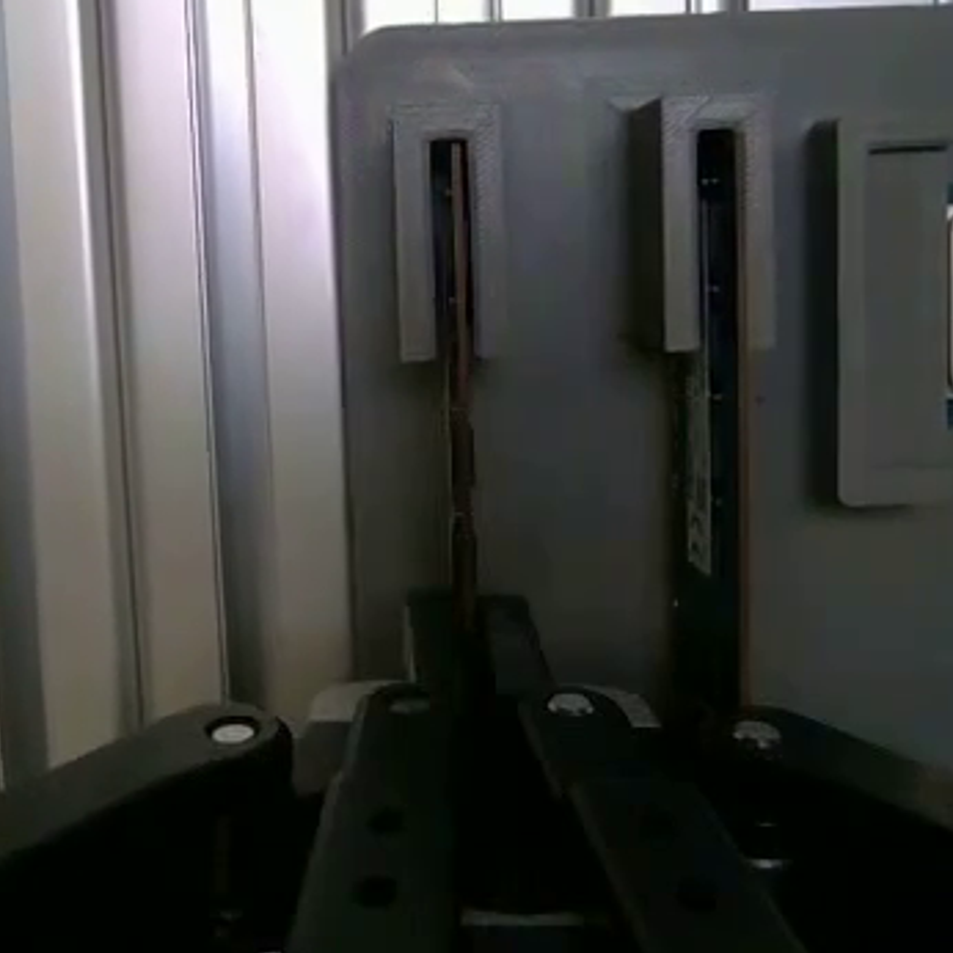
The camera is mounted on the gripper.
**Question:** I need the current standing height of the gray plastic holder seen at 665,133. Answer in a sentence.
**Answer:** The gray plastic holder seen at 665,133 rises 0.03 m from the table.

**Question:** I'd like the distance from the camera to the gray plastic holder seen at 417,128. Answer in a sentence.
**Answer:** Relative to the camera, the gray plastic holder seen at 417,128 sits at a depth of 0.16 m.

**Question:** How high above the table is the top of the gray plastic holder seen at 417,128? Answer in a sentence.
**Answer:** Measured up from the table, the highest point of the gray plastic holder seen at 417,128 is at 0.02 m.

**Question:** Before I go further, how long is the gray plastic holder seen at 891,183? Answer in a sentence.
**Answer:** The longest side of the gray plastic holder seen at 891,183 is approximately 0.06 m.

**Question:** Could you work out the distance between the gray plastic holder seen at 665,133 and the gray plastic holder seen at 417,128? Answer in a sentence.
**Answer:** Going straight from the gray plastic holder seen at 665,133 to the gray plastic holder seen at 417,128 covers 0.03 m.

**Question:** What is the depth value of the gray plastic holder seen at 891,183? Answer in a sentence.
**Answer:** Measured from the camera, the gray plastic holder seen at 891,183 is 0.16 m away.

